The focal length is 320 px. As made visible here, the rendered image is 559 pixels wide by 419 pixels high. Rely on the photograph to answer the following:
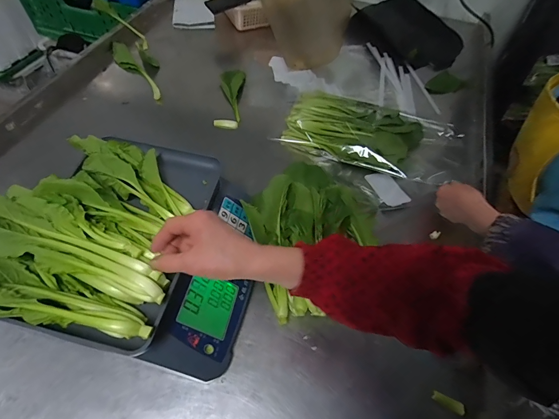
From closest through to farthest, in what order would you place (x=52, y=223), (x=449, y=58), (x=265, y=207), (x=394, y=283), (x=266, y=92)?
(x=394, y=283) < (x=52, y=223) < (x=265, y=207) < (x=266, y=92) < (x=449, y=58)

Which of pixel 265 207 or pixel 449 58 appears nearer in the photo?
pixel 265 207

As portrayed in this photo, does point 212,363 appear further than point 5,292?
Yes

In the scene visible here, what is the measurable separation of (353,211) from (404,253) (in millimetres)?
267

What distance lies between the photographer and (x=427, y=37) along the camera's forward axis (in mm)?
1108

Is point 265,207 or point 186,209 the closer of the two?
point 186,209

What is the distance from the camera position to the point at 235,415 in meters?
0.46

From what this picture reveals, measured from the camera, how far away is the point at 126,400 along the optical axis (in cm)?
45.5

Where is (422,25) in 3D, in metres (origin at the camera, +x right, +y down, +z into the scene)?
(0.485, -0.627, 1.109)

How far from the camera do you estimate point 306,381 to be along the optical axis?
0.49 m

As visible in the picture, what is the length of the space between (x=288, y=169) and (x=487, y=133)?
51.2cm

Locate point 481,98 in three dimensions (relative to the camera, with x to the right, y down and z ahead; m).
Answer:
(0.549, -0.302, 0.897)

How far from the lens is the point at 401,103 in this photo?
2.959ft

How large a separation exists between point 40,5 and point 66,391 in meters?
1.42

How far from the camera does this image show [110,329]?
36.6cm

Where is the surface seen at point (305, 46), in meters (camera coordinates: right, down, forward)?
(0.076, -0.496, 0.970)

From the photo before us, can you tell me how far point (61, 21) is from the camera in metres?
1.22

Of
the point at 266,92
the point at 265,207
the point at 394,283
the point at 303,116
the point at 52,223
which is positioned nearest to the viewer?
the point at 394,283

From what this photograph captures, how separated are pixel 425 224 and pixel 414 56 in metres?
0.66

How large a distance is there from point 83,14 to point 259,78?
2.680ft

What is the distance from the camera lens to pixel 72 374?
1.517ft

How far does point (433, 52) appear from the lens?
113.1 cm

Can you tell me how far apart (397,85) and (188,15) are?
2.581 ft
